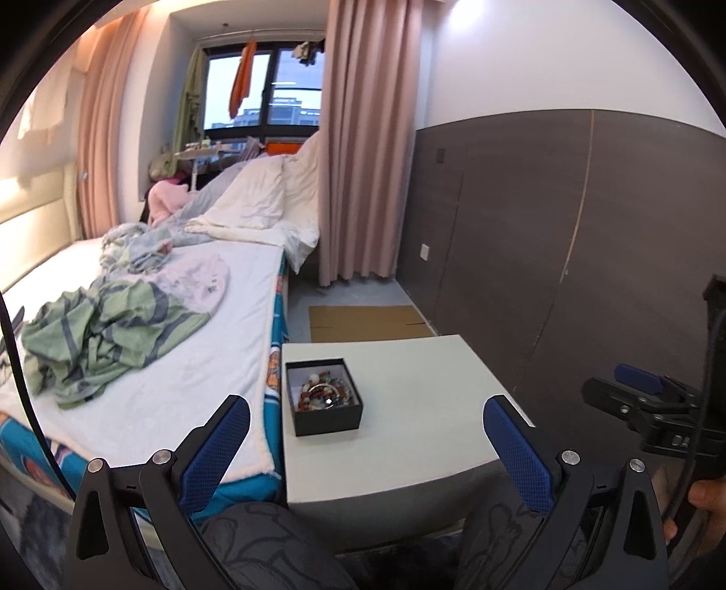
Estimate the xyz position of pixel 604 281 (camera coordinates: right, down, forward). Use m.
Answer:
(0.661, -0.094, 0.556)

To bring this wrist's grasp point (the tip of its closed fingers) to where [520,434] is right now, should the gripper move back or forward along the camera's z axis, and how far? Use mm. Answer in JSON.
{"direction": "back", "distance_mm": 52}

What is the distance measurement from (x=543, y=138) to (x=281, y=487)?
3.926 feet

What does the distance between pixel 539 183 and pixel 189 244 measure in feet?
5.15

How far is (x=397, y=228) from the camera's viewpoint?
6.384ft

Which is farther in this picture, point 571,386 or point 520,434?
point 571,386

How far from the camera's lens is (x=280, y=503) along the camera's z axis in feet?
1.07

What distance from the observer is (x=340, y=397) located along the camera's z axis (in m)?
0.44

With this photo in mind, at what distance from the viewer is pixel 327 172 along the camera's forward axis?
1.53 metres

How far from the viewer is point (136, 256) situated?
795 millimetres

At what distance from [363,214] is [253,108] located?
5.829 ft

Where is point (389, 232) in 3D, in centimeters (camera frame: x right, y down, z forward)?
(17.4, -59.0, 192.8)

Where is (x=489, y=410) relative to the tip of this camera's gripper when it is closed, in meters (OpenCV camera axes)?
(0.052, 0.004, -0.029)

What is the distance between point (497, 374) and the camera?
3.416 ft

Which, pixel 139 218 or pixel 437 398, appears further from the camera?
pixel 139 218

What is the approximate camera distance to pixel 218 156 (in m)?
2.03

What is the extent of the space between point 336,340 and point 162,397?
3.472 ft

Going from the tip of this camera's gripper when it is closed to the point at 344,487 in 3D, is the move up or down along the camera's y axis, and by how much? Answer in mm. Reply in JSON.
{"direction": "down", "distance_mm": 196}

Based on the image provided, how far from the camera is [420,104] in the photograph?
158.0cm

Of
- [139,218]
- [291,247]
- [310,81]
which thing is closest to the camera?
[291,247]

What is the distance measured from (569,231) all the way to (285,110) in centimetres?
275.9

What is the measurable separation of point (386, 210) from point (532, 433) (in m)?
1.94

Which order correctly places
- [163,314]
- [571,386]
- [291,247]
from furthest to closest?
1. [291,247]
2. [571,386]
3. [163,314]

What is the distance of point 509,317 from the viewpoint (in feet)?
3.21

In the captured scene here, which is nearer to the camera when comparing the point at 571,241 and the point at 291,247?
the point at 571,241

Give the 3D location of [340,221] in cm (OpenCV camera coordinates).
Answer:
(-15.8, -62.3, 178.5)

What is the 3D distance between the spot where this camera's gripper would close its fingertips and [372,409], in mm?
359
